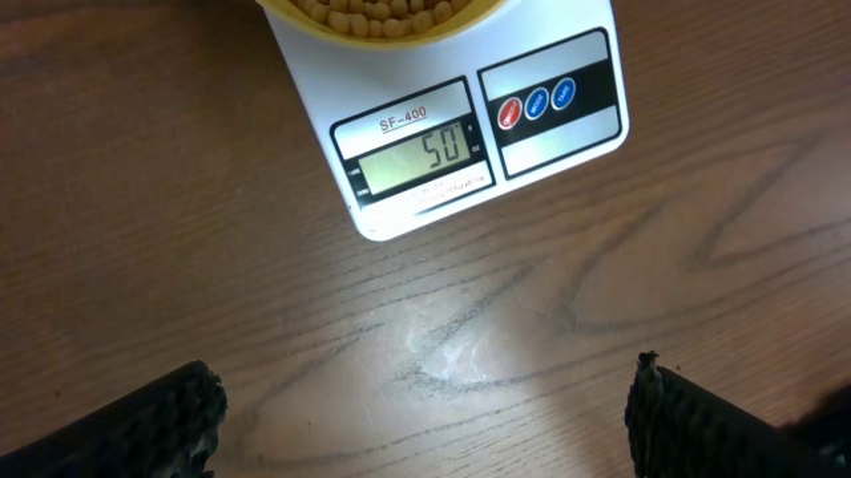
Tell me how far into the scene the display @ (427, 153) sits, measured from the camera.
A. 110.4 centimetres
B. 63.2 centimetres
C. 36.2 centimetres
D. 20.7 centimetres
D
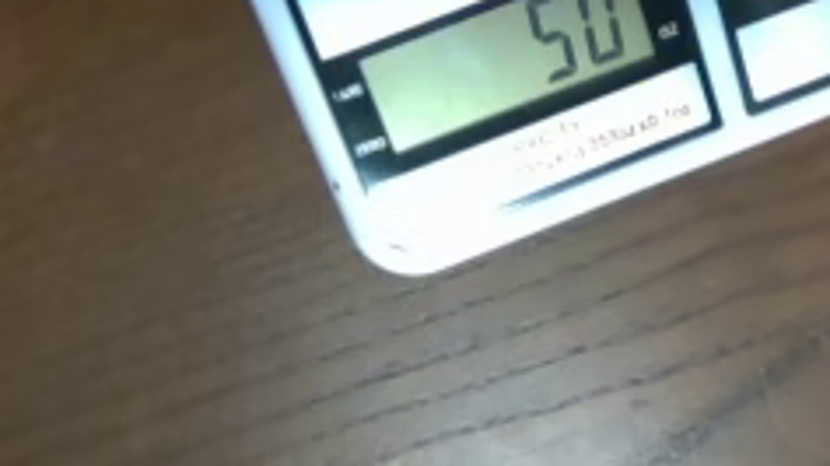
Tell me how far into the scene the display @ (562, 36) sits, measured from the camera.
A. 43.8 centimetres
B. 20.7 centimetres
B
